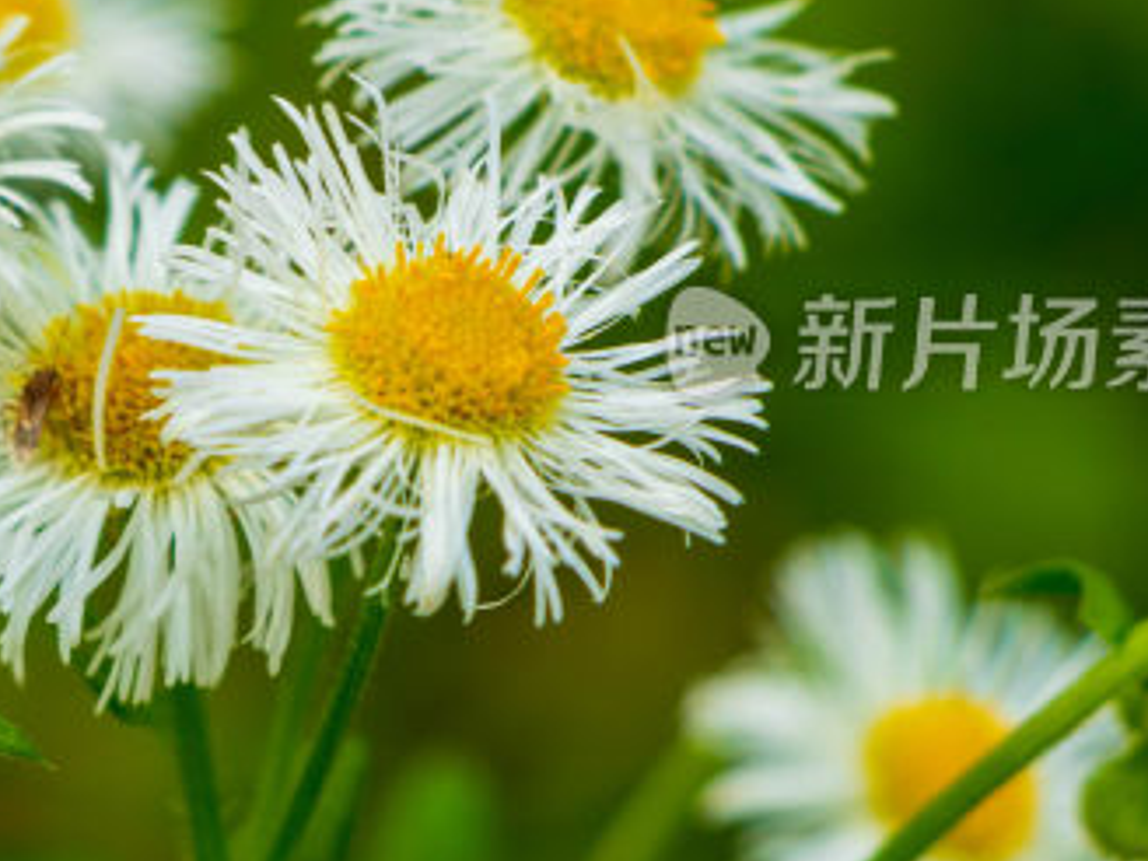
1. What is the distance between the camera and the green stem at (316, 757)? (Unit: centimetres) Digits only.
14.1
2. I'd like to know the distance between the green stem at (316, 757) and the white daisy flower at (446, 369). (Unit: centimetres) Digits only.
1.4
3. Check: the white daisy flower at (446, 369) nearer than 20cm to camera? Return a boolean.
true
